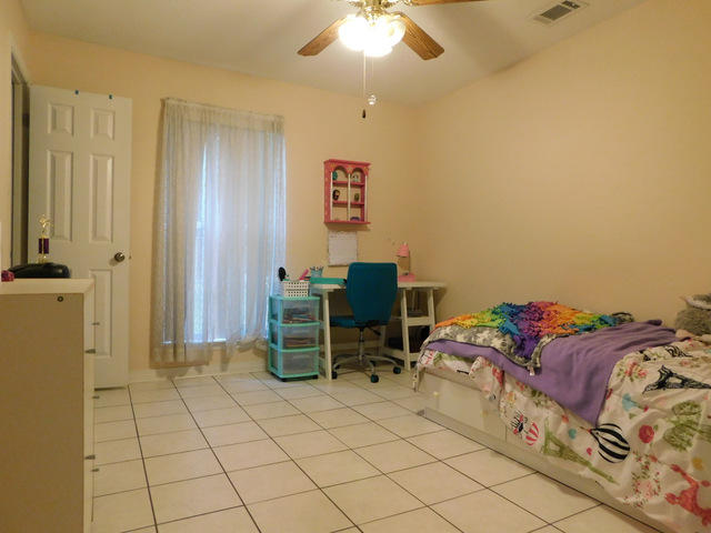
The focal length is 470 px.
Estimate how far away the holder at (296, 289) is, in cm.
373.1
